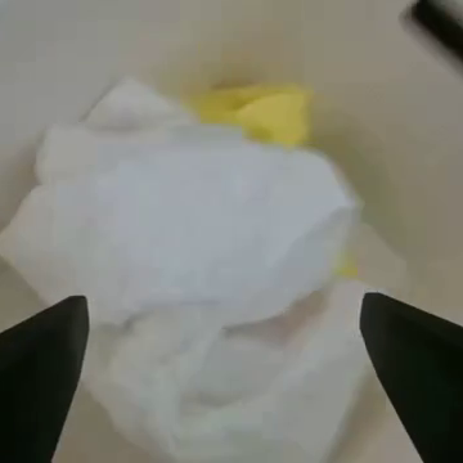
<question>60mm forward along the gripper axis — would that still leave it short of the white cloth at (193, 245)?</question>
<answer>Yes.</answer>
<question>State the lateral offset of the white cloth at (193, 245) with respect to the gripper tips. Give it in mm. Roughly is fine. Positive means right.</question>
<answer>-5</answer>
